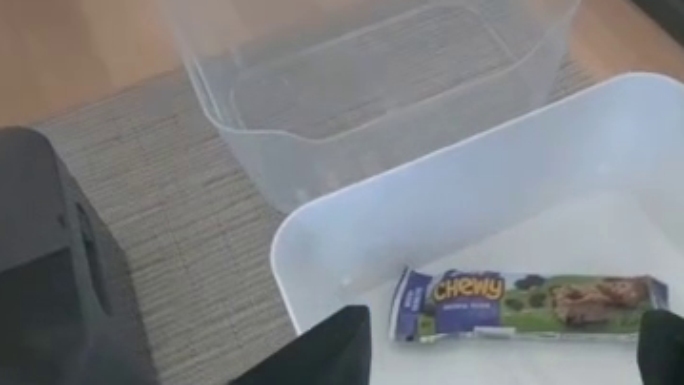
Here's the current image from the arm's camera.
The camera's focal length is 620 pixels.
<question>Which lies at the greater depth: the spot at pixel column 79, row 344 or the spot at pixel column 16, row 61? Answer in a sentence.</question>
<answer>It's the spot at pixel column 16, row 61.</answer>
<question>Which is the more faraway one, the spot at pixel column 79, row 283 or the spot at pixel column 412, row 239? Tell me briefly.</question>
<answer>The spot at pixel column 412, row 239, by depth.</answer>
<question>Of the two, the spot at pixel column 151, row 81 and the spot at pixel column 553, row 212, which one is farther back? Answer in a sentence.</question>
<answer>I'd go with the spot at pixel column 151, row 81.</answer>
